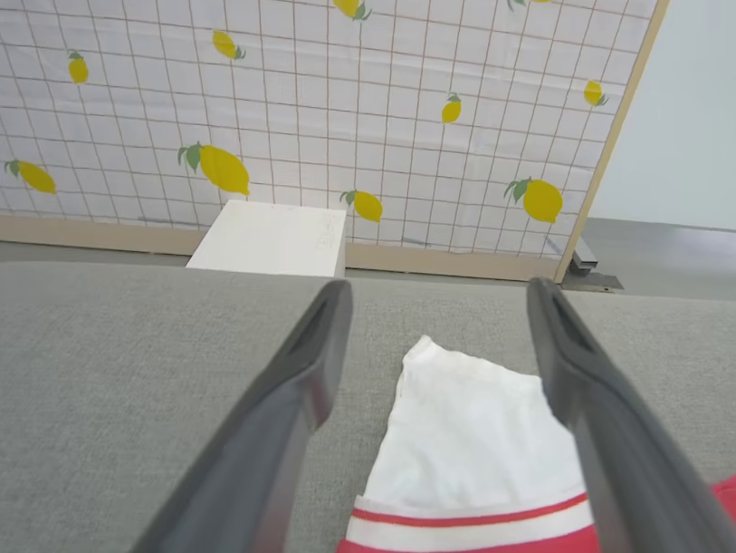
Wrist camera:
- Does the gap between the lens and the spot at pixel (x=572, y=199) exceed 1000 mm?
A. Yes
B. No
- B
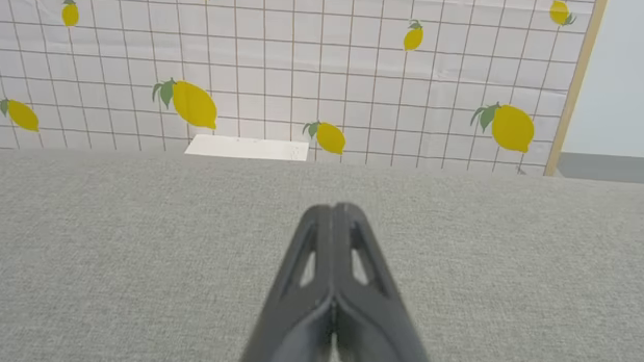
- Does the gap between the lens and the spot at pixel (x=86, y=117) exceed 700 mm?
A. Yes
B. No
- A
